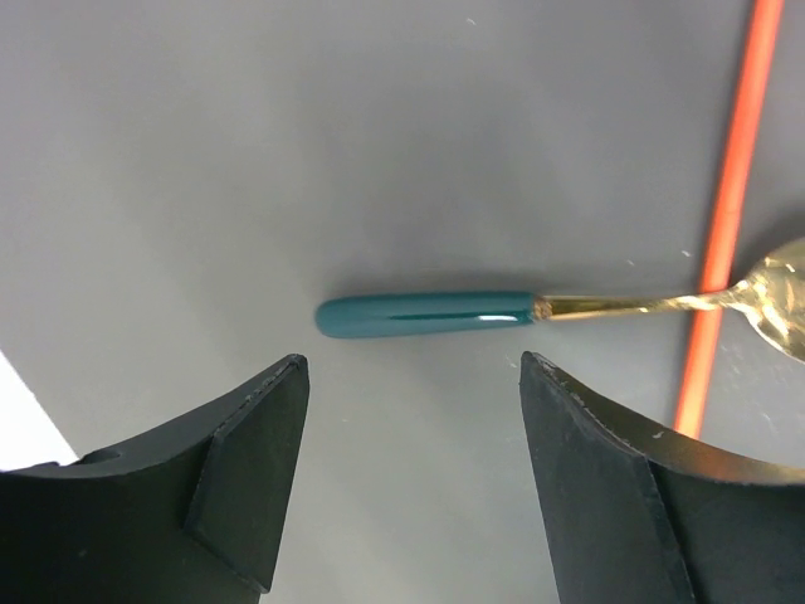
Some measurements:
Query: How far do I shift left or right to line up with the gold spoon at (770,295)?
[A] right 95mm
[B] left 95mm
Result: A
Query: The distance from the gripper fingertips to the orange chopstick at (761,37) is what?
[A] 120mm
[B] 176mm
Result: A
